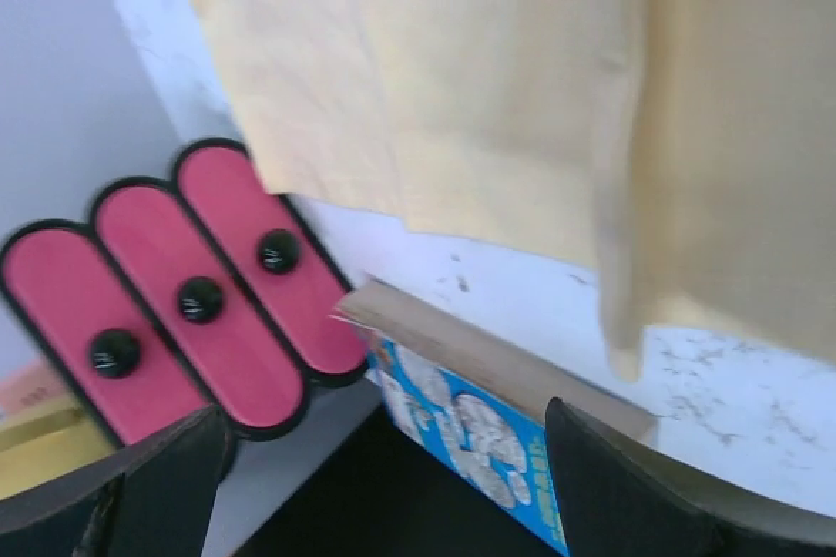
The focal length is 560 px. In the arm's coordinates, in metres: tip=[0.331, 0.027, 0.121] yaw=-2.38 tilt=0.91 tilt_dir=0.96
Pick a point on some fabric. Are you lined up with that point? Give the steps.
Fabric: pixel (643, 141)
Going straight down, the gripper lands at: (623, 239)
Offset right in the picture ~ -0.009 m (measured parallel to the ground, though from here the point appears right of the landing spot)
Offset up in the picture ~ 0.032 m
Picture right, in the arm's axes = (cos(yaw), sin(yaw)) = (cos(-2.38), sin(-2.38)) = (-0.724, -0.690)
Picture up, in the arm's axes = (-sin(yaw), cos(yaw)) = (0.690, -0.724)
Move = offset right * picture right + offset up * picture up = -0.009 * (-0.724, -0.690) + 0.032 * (0.690, -0.724) = (0.029, -0.017) m
Target = tip + move = (0.331, 0.027) + (0.029, -0.017) = (0.360, 0.010) m
Length of the move = sqrt(0.029**2 + (-0.017)**2) = 0.034 m
Lined up (within 0.02 m)? 0.034 >= 0.02, so no
